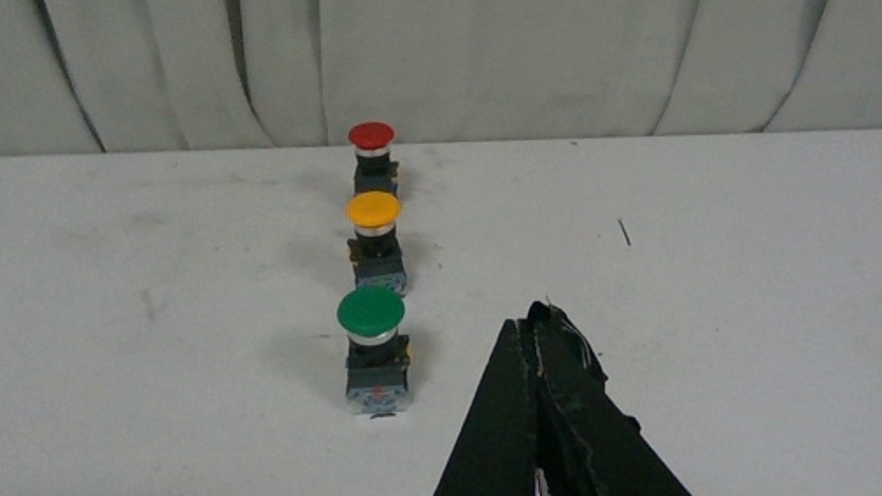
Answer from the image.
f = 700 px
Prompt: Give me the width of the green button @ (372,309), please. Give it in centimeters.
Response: 3.5

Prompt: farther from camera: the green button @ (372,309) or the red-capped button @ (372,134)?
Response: red-capped button

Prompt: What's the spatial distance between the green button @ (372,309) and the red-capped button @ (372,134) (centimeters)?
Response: 21.3

